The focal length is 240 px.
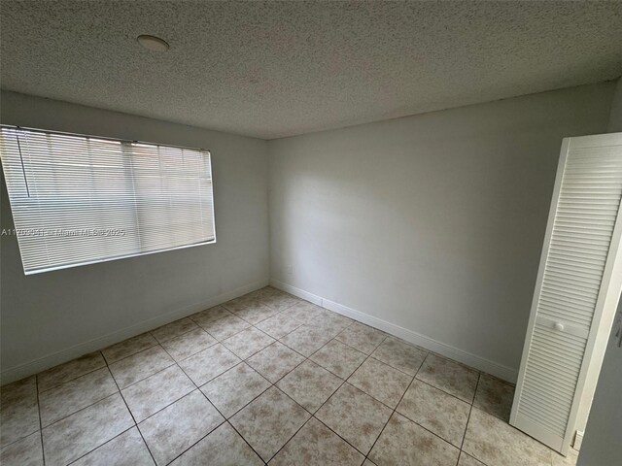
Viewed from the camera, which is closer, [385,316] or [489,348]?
[489,348]

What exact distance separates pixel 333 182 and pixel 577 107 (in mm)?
2041

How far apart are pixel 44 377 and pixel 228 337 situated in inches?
59.2

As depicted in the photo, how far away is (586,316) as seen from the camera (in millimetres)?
1329

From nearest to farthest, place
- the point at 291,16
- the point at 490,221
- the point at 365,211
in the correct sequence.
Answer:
the point at 291,16, the point at 490,221, the point at 365,211

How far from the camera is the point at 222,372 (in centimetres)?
212

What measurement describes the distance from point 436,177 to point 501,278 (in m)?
1.01

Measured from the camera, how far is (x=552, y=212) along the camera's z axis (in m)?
1.37

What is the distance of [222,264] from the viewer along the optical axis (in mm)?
3355

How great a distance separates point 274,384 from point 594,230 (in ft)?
7.65

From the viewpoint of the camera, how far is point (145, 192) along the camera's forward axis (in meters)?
2.58

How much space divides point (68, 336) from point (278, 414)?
212 cm

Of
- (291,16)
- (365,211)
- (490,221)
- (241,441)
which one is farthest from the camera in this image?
(365,211)

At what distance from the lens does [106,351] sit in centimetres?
238

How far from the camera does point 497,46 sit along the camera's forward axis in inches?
47.3

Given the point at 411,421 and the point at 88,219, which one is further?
the point at 88,219

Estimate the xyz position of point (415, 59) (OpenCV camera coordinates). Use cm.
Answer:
(59, -97, 134)

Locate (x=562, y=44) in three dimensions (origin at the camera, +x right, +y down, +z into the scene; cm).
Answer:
(123, -93, 117)

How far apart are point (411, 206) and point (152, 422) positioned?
2.74 m

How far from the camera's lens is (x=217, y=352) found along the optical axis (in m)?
2.37

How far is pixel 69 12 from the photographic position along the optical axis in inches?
38.5

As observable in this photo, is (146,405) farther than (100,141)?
No

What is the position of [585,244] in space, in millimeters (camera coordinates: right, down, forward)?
(1492, 61, 1295)
